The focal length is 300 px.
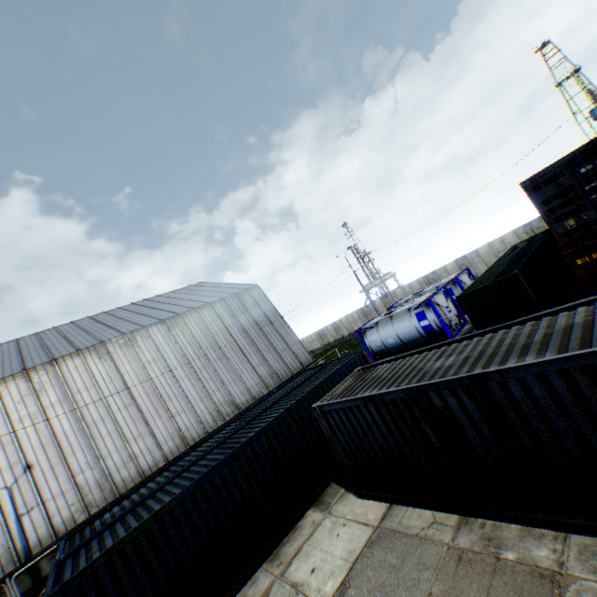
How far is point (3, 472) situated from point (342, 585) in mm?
19251

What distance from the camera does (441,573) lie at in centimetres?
558

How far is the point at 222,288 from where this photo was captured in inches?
1287

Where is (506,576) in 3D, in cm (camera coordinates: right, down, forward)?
(347, 462, 497)

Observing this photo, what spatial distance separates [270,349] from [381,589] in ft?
71.3

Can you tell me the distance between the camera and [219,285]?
34688 mm

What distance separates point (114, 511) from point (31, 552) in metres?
9.30

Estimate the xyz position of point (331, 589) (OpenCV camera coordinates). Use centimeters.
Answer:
(72, 633, 651)

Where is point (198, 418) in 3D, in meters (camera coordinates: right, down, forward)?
(-7.12, 8.51, 21.19)

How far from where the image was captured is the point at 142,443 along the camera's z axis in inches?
750

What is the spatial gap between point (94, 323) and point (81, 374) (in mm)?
9821

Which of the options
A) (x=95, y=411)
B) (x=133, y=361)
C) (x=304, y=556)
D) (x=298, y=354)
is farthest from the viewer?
(x=298, y=354)

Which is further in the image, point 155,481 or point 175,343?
point 175,343

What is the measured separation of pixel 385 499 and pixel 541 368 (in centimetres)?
584

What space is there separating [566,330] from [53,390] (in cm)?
2473

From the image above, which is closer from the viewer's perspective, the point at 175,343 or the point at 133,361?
the point at 133,361

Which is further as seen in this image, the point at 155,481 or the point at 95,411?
the point at 95,411

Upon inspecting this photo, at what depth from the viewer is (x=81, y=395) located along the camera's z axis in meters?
19.2

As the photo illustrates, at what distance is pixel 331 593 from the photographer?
6398mm

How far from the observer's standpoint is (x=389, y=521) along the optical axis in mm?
7438

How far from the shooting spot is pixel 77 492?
16.5 m

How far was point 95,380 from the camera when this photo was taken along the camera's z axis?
787 inches

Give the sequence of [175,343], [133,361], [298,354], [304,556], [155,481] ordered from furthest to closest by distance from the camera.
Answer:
[298,354]
[175,343]
[133,361]
[155,481]
[304,556]
